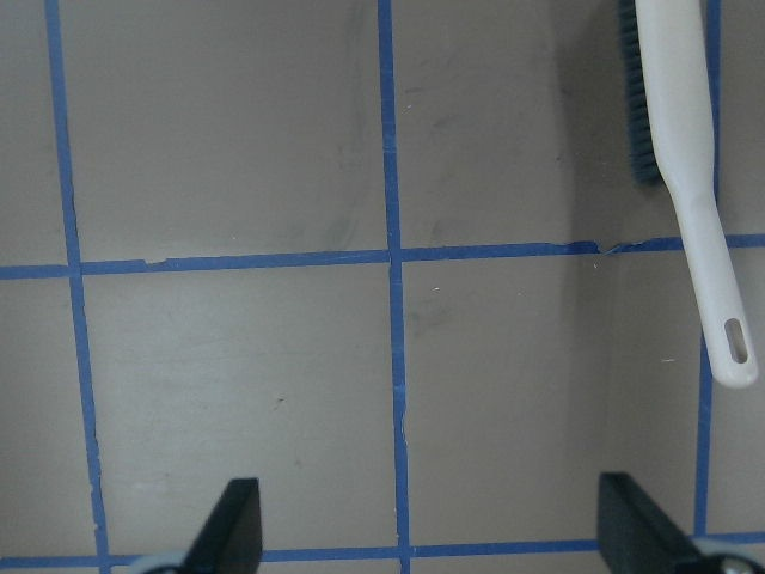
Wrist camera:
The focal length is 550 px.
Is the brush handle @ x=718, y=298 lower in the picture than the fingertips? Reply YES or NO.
NO.
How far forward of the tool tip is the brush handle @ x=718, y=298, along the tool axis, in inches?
It's 7.3 in.
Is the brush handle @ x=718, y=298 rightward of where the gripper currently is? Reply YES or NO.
YES
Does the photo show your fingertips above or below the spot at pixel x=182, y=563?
In the photo, the fingertips are above the spot at pixel x=182, y=563.
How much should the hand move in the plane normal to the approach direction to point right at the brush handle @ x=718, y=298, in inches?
You'd move 7.7 in right and 1.4 in up.
